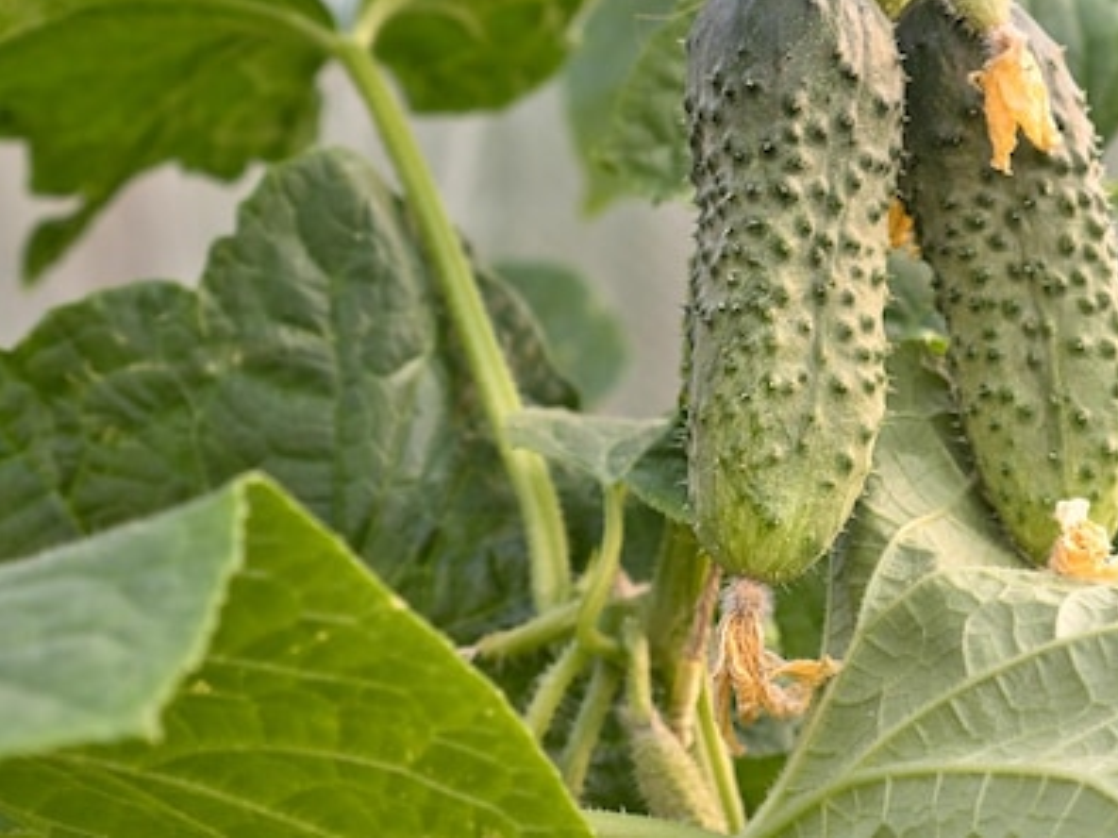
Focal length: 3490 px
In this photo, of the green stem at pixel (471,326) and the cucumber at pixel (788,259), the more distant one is the green stem.
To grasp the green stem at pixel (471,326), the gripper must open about 0.2 inches.
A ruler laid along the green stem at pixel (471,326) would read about 4.3 inches.
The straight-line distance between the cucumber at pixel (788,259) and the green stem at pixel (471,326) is 5.6 inches.
